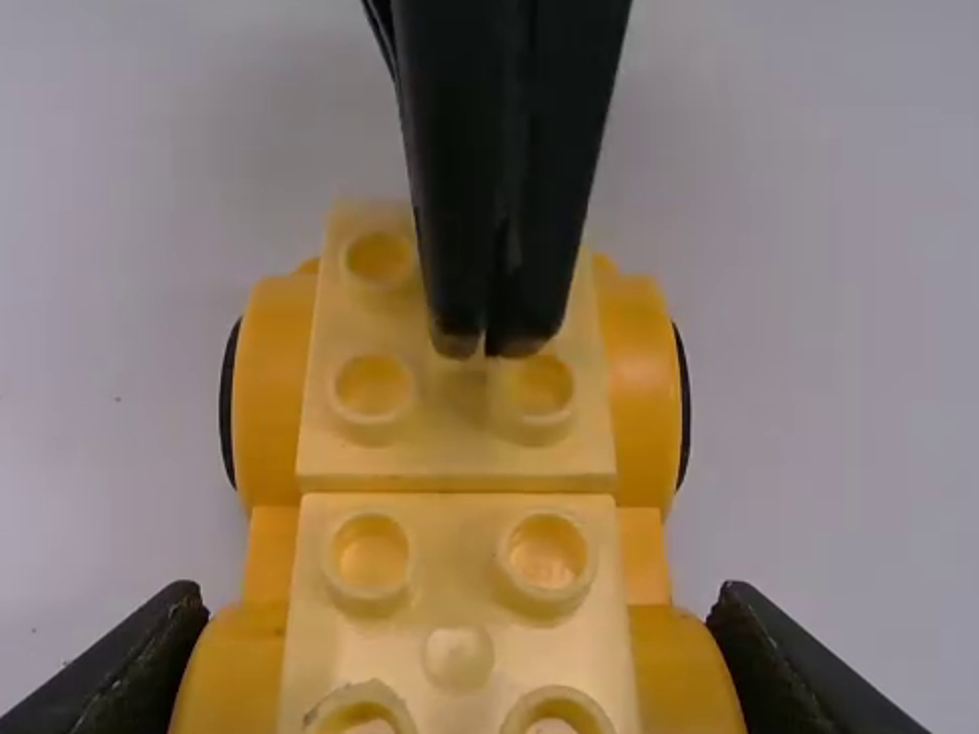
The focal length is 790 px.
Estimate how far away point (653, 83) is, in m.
0.172
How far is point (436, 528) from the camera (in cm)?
7.6
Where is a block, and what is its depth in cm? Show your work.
Pixel: (460, 684)
Edges: (285, 656), (630, 656)
Size in the image = 630 - 285 = 345 px
True size ≈ 3.0 cm
Depth = focal length * true size / size in the image = 790 * 3.0 / 345 = 6.9 cm
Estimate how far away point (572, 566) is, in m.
0.073
